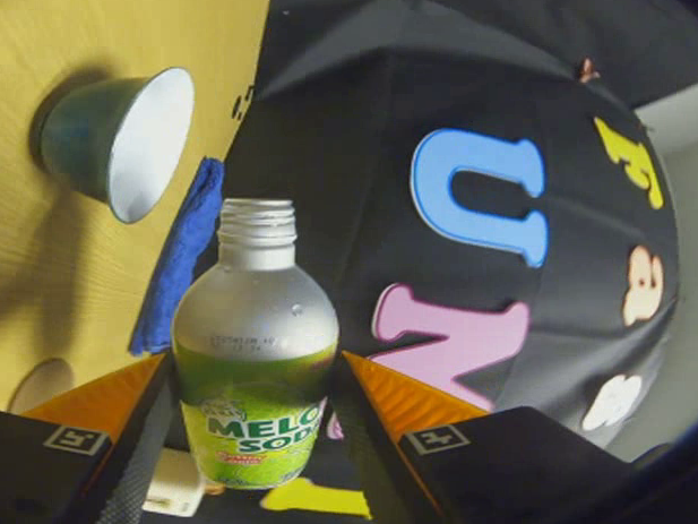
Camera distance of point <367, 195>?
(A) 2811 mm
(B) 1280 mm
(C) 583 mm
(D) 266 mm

C

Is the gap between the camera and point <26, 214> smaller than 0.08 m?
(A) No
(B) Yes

A

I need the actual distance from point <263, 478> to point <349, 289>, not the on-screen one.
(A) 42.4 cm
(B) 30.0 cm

A

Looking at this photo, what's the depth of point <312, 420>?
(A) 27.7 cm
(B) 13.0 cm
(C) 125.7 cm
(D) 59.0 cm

B

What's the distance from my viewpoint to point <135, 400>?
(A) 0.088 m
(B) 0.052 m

A

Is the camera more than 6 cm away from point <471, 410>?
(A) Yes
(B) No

A

